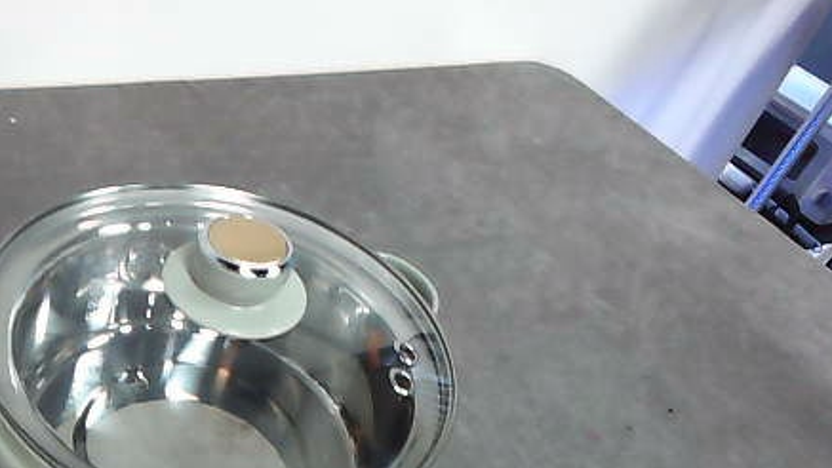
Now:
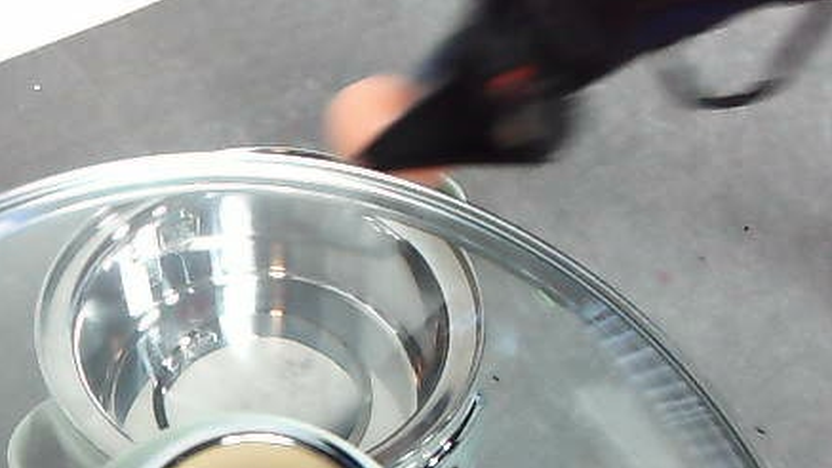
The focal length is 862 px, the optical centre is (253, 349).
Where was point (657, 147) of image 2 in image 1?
[595, 321]
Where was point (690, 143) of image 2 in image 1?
[624, 325]
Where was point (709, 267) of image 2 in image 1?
[634, 437]
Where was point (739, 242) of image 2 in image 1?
[663, 421]
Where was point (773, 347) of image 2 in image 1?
out of view
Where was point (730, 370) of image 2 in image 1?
out of view
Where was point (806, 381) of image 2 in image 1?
out of view
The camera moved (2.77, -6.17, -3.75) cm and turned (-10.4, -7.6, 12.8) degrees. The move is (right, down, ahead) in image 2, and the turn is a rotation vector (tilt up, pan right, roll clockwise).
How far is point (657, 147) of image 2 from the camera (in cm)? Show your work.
In image 1: (595, 321)
Lens distortion: small
With the camera's turn undone = (595, 321) rotated by (10.4, 7.6, -12.8) degrees = (714, 58)
Disparity in y = 58 − 147 = -89 px
Pixels from centre = 58 − 349 = -291 px
Depth = (focal length × move down − pixels from centre × move ahead) ÷ disparity = (862 × (-6.17) − (-291) × (-3.75)) ÷ (-89) = (-5318.54 − 1091.25) ÷ (-89) = -6409.79 ÷ (-89) = 72.0 cm
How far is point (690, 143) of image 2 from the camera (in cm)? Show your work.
In image 1: (624, 325)
Lens distortion: small
With the camera's turn undone = (624, 325) rotated by (10.4, 7.6, -12.8) degrees = (748, 55)
Disparity in y = 55 − 143 = -88 px
Pixels from centre = 55 − 349 = -294 px
Depth = (focal length × move down − pixels from centre × move ahead) ÷ disparity = (862 × (-6.17) − (-294) × (-3.75)) ÷ (-88) = (-5318.54 − 1102.5) ÷ (-88) = -6421.04 ÷ (-88) = 73.0 cm
